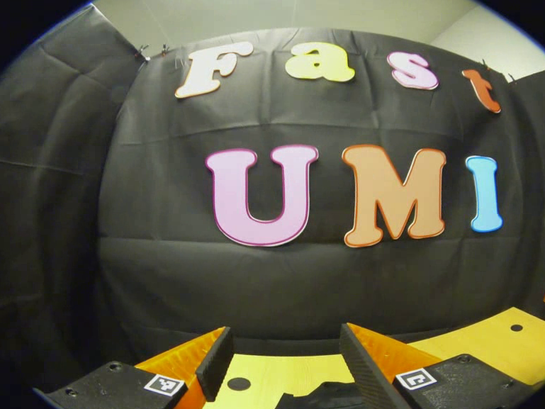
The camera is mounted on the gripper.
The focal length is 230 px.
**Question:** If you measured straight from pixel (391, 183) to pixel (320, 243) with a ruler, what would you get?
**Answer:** ~25.4cm

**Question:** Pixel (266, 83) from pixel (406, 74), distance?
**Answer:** ~49.8cm

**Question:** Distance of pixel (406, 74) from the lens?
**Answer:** ~56.1cm

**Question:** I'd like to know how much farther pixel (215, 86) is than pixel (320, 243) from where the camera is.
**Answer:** ~13.4cm

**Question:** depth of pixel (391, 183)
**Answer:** ~51.7cm

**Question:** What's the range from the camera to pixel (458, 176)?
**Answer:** ~49.9cm

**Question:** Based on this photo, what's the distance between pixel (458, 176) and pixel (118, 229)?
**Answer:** ~105.6cm

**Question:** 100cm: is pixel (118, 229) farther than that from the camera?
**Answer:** no

